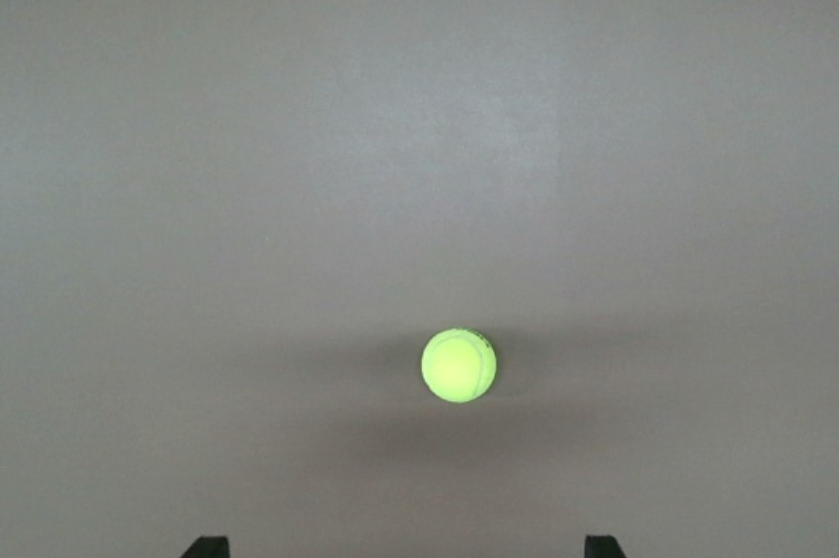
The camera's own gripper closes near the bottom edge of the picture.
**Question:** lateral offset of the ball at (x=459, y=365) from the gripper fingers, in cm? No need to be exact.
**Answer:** right: 2 cm

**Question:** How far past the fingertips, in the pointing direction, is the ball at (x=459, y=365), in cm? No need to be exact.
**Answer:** 32 cm

